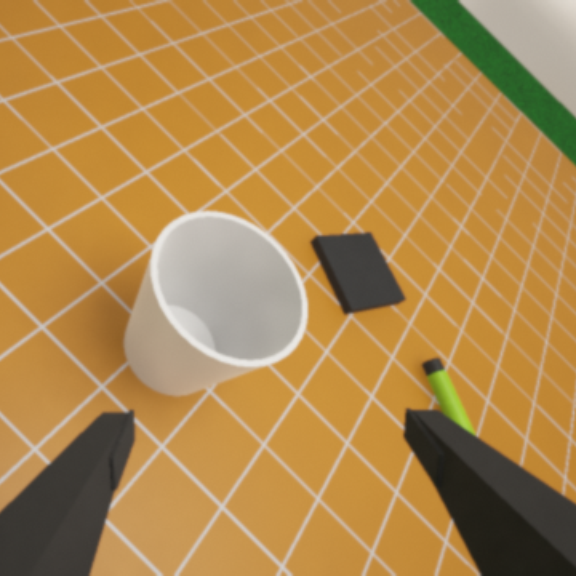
Input: Are my finger tips less than 10 in off from the cup? Return JSON.
Output: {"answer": true}
Input: Follow the gripper's pointing line: does it get within 2 in of the tile? Return JSON.
Output: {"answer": false}
Input: How far must the jaws travel forward to reach the level of the marker in inches? Round it. Return JSON.
Output: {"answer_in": 10}
Input: left/right + up/down from the tool axis to the surface at (391,240)
I need it in inches. Round it. Return JSON. Positive means right and up.
Output: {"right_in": 6, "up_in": 0}
Input: To get my fingers lined up with the marker, which way and how far do I move sideways in inches? Round it. Return JSON. Positive means right.
Output: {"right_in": 6}
Input: what in-plane offset gets the end effector aligned with the surface at (16,253) in the wrist cam view
I need it in inches. Round it. Return JSON. Use signs: + is right and up.
Output: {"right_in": -6, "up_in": 1}
Input: Does the TCP fall short of the tile after 8 in along its heading? Return JSON.
Output: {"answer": true}
